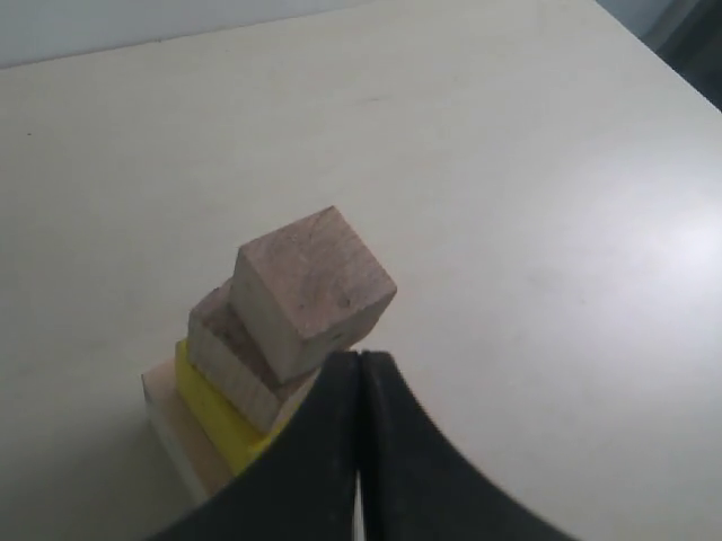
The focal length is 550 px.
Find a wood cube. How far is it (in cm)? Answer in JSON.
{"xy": [311, 290], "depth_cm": 17.6}
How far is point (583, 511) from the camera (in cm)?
40.0
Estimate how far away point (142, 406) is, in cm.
36.2
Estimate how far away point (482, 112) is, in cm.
62.1
